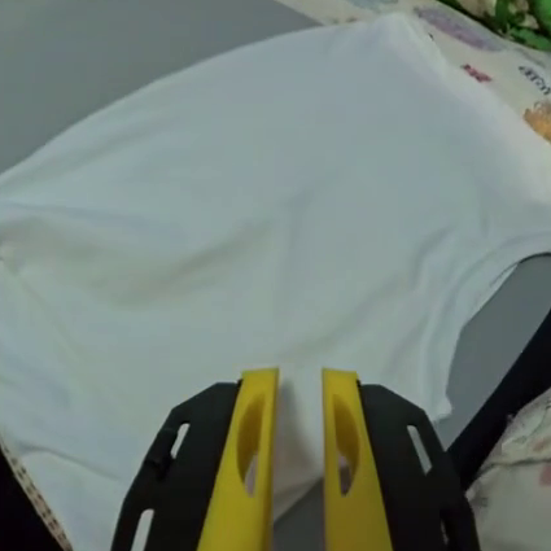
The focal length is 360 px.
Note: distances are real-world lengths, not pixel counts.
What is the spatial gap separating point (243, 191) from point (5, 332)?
0.249 metres

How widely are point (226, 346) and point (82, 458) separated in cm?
14.1

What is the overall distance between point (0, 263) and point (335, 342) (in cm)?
32.4

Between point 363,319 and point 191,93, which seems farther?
point 191,93

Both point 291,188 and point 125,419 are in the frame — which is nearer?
point 125,419

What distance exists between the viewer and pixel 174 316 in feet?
0.936

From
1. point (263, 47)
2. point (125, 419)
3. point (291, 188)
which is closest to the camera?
point (125, 419)

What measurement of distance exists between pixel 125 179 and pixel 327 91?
0.853 feet

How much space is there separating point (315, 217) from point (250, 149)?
0.344 feet

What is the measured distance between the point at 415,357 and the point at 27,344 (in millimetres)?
333

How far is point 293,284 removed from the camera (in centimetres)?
30.4

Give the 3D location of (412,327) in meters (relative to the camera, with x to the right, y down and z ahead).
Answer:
(0.120, 0.042, 0.302)

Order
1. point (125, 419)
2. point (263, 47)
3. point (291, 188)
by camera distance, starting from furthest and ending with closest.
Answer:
1. point (263, 47)
2. point (291, 188)
3. point (125, 419)

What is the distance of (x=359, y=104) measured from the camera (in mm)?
425

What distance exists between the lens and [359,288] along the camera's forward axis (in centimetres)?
30.9

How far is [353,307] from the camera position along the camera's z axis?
0.301 metres

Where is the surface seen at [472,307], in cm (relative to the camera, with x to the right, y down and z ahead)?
(19.0, 2.4, 32.1)

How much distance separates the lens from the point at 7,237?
1.041 feet

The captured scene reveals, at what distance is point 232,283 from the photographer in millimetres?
301

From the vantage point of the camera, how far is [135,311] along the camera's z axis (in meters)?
0.285

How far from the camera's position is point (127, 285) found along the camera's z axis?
0.295 meters

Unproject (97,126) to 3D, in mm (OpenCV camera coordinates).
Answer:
(-202, -180, 387)
